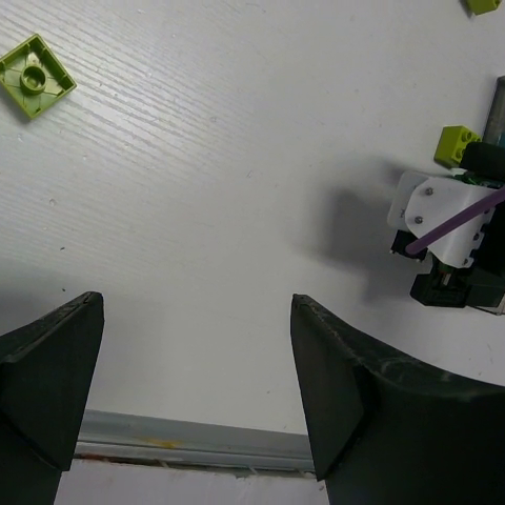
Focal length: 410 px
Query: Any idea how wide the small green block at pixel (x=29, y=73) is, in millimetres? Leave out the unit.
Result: 32
